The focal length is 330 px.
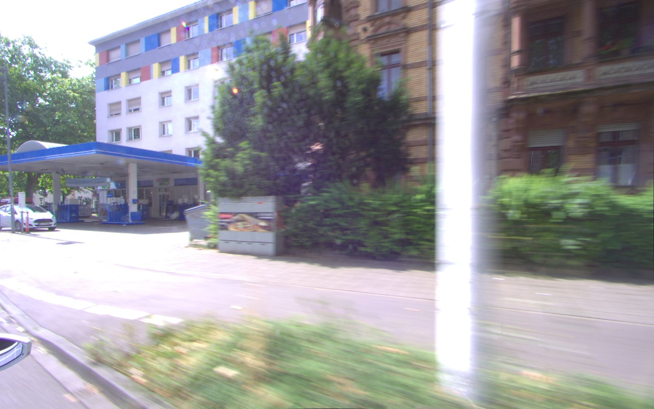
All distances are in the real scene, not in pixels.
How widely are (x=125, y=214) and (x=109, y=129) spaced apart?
18.0 metres

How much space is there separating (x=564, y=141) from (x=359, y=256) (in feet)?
27.8

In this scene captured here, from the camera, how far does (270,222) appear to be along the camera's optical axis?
9.04 m

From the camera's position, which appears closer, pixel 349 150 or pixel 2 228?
pixel 349 150

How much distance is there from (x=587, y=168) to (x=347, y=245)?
8.60m

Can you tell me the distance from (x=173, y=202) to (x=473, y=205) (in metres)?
34.3

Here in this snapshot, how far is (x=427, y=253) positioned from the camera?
7648 millimetres

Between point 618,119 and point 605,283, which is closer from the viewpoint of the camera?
point 605,283

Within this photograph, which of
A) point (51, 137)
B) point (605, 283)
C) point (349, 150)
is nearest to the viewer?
point (605, 283)

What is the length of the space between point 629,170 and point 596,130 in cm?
158

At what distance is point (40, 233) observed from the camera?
644 inches

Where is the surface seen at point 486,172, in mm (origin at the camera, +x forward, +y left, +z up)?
(2011, -955, 222)

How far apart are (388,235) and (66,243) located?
1252cm

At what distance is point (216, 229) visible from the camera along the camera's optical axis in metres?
10.6

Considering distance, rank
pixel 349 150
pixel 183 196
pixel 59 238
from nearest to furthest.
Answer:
pixel 349 150
pixel 59 238
pixel 183 196

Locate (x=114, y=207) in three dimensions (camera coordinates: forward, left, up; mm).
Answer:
(25100, 15965, 270)

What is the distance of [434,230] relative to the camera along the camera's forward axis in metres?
7.51

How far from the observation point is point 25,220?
56.8 feet

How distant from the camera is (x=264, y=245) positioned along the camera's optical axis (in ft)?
29.9

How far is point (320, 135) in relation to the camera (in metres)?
8.98

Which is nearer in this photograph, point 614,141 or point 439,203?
point 439,203

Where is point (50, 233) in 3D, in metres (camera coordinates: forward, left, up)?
(16.05, 13.27, -1.05)

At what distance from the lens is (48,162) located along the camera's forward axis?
84.5 feet
